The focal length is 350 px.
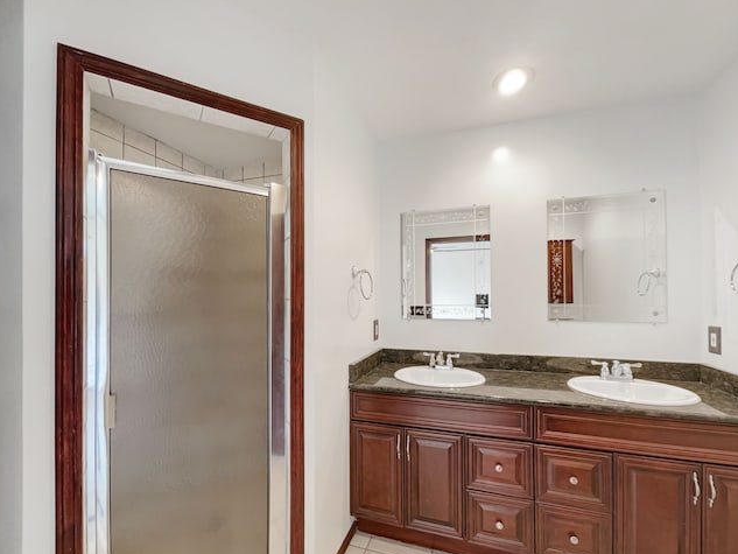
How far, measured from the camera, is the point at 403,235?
2546mm

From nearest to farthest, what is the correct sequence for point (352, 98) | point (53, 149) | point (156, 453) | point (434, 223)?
point (53, 149) < point (156, 453) < point (352, 98) < point (434, 223)

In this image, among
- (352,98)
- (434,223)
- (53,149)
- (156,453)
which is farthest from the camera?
(434,223)

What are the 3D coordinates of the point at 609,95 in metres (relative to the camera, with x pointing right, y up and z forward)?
(1.37, 1.04, 1.98)

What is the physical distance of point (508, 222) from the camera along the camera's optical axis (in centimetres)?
232

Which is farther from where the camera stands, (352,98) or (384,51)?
(352,98)

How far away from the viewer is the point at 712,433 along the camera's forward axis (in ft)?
4.84

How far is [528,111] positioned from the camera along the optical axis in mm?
2164

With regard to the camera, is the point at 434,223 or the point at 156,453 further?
the point at 434,223

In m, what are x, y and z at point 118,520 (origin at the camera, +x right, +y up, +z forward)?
(-0.83, -0.81, 1.15)

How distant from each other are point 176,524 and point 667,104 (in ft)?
10.5

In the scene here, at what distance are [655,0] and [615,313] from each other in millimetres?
1538

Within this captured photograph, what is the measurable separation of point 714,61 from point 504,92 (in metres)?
0.96

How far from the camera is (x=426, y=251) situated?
249 cm

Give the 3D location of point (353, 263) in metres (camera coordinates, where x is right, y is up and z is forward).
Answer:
(-0.09, 0.08, 2.07)

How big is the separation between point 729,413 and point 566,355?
762 mm

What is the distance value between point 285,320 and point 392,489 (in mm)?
1169

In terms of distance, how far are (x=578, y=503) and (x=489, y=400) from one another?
0.59 m

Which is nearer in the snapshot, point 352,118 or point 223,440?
point 223,440

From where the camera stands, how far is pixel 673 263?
2029mm

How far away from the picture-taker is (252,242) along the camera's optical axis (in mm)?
1496

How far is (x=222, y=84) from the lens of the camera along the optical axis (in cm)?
134

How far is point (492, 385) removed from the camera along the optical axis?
195 centimetres
